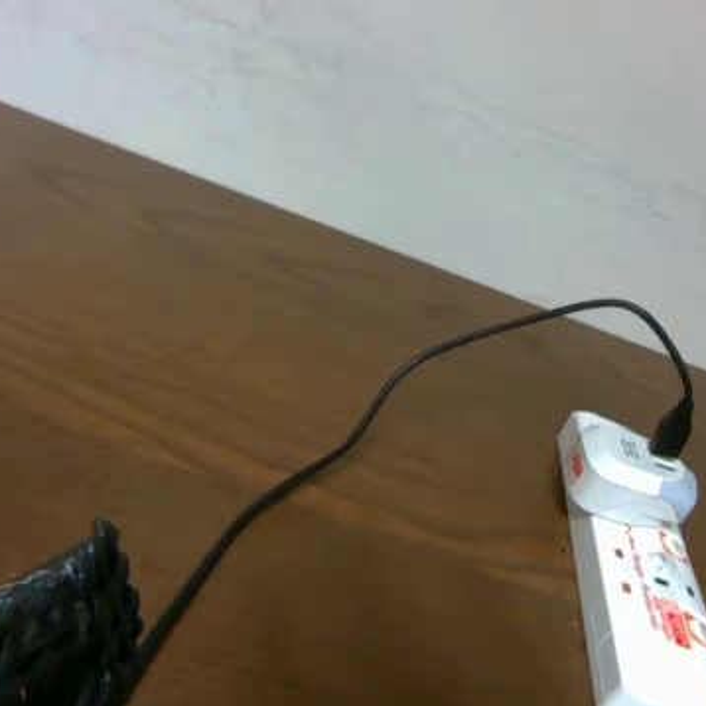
Q1. in the cam frame, jaws up or down toward the strip seen at 649,592
A1. Down

Q2. If the end effector travels 5 in straight along where it's pointed, does it stop short of the strip seen at 649,592?
A2. Yes

Q3. What lateral offset separates the strip seen at 649,592 from the gripper's fingertips? I need it in inches.
A3. Right: 4.1 in

